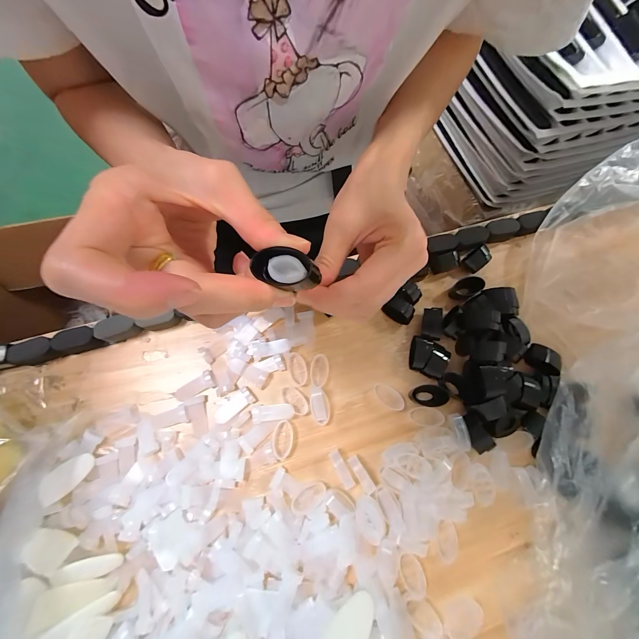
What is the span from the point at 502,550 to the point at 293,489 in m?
0.19

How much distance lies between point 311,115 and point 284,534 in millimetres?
340

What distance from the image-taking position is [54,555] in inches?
8.53

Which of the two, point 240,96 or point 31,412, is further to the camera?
point 31,412

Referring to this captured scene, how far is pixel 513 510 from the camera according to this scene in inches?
10.07

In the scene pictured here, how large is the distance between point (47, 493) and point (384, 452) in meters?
0.28

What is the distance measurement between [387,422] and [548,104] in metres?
0.49

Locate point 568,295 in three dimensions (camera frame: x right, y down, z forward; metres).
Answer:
(0.265, -0.026, 0.303)

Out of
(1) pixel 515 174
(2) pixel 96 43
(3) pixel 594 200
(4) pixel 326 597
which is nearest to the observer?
(2) pixel 96 43

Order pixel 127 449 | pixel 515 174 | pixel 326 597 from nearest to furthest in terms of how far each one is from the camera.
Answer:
pixel 326 597
pixel 127 449
pixel 515 174

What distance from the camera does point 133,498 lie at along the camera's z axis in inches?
9.59

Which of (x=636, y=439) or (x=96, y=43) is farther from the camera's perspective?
(x=636, y=439)

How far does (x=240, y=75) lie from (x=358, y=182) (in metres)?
0.10

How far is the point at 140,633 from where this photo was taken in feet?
0.71

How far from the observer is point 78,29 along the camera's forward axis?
0.18 metres

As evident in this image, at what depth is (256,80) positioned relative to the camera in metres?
0.19

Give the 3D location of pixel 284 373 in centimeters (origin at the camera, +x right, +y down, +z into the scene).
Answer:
(-3.5, 5.4, 28.5)

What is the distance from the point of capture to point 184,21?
16.2 centimetres

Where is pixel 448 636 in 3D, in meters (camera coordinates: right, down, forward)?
(0.101, 0.248, 0.222)

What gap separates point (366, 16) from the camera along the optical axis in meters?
0.18

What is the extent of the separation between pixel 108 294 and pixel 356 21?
0.21 meters

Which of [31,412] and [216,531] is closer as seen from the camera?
[216,531]

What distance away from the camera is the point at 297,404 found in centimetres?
27.7
